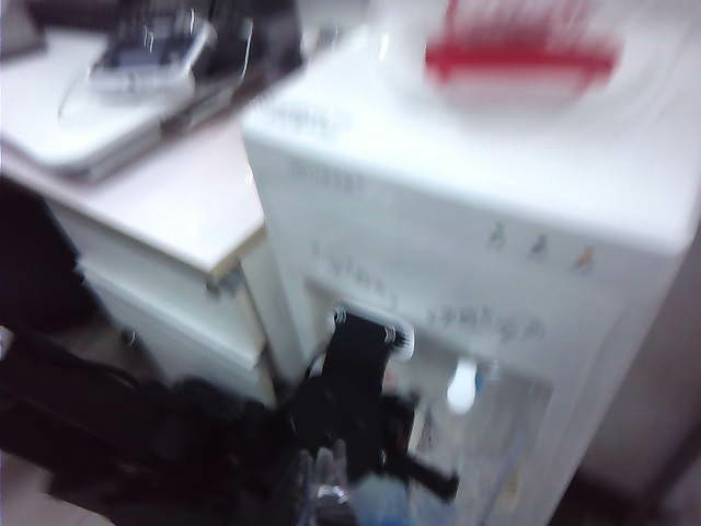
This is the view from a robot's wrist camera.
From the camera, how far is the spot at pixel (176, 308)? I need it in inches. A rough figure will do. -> The distance from the camera to the spot at pixel (176, 308) is 30 in.
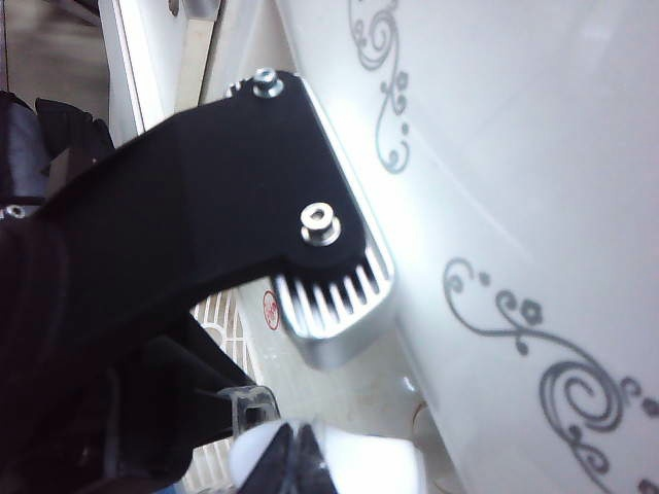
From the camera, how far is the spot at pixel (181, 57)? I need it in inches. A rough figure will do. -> The distance from the camera to the spot at pixel (181, 57) is 15 in.
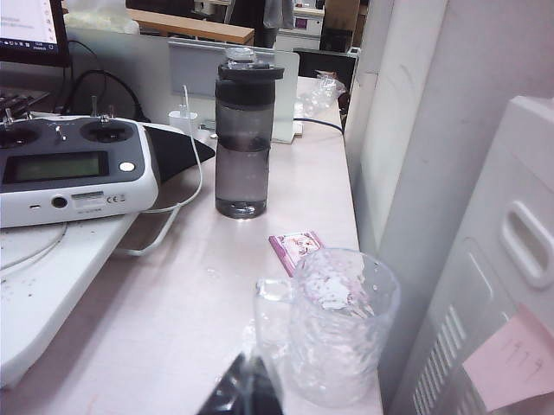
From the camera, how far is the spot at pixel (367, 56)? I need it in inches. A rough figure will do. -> The distance from the camera to the spot at pixel (367, 56) is 28 in.
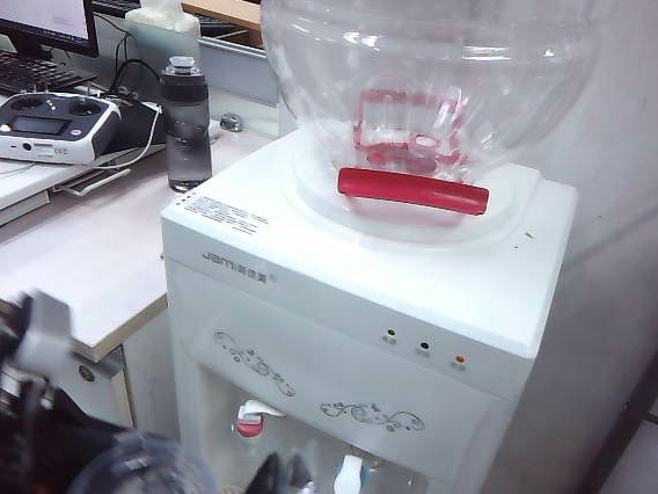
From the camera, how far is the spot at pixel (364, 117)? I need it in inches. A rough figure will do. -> The distance from the camera to the spot at pixel (364, 117) is 14 in.
